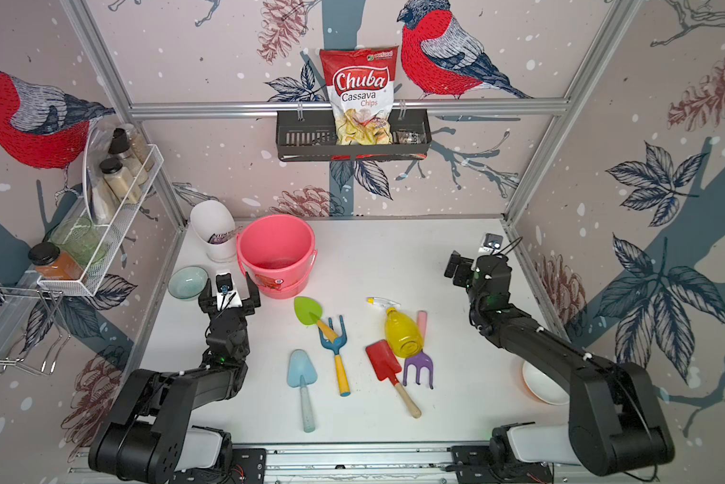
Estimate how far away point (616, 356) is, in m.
0.834
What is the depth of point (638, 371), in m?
0.453
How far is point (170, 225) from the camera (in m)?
1.245
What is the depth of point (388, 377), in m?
0.875
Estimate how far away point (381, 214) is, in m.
1.272
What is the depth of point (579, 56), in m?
0.873
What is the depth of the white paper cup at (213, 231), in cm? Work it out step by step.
Real span ~ 19.9 cm
Endpoints: (213, 200), (213, 262)
Span in pixels = 262 - 200 = 62 px
Focal length ~ 350 px
Distance = focal length * real span / span in pixels = 350 * 19.9 / 62 = 112.3 cm
